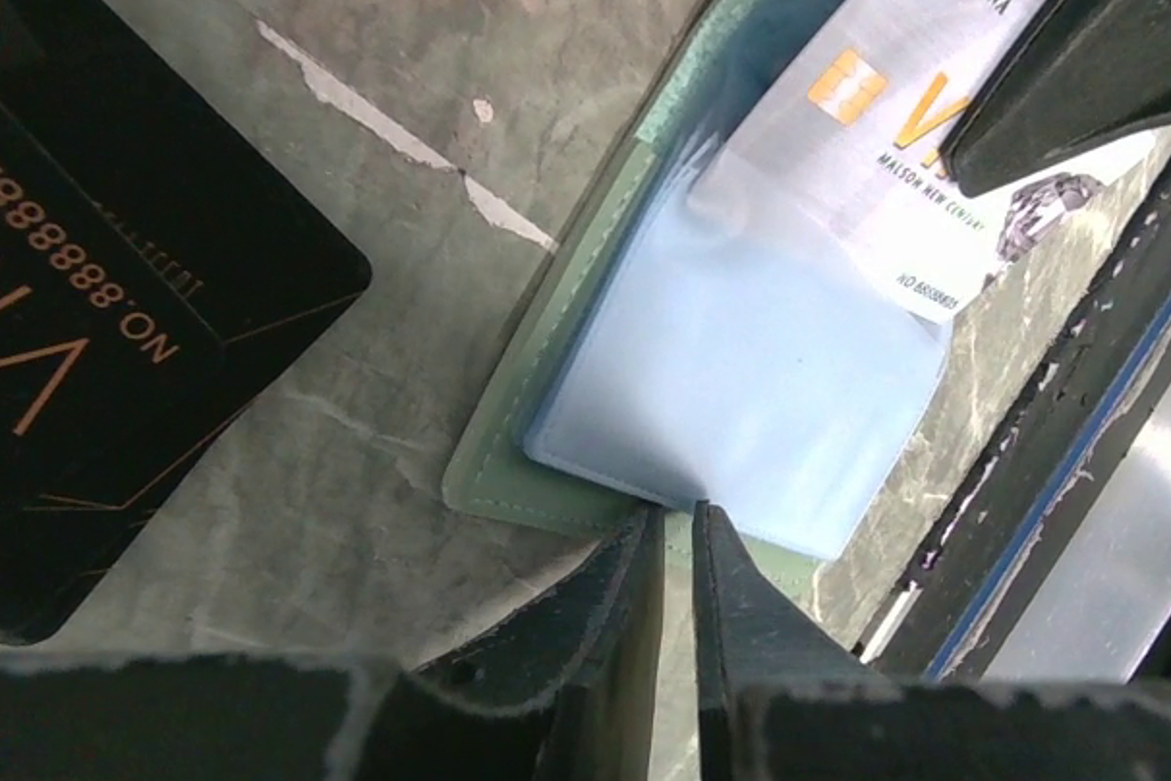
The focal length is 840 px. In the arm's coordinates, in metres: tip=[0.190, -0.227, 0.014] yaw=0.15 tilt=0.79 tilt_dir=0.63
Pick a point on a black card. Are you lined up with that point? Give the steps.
Black card: at (70, 302)
Spot straight below the gripper: (647, 497)
Offset right in the image ≈ -0.071 m
Offset up in the image ≈ 0.063 m
Image right, in the arm's axes = (cos(yaw), sin(yaw)) = (cos(0.15), sin(0.15)) = (0.989, 0.149)
Image up, in the arm's axes = (-sin(yaw), cos(yaw)) = (-0.149, 0.989)
Move = offset right * image right + offset up * image up = -0.071 * (0.989, 0.149) + 0.063 * (-0.149, 0.989) = (-0.080, 0.052) m
Target = tip + move = (0.190, -0.227) + (-0.080, 0.052) = (0.110, -0.175) m
Distance to move = sqrt((-0.080)^2 + 0.052^2) = 0.095 m
Lined up (within 0.02 m)? 0.095 >= 0.02, so no
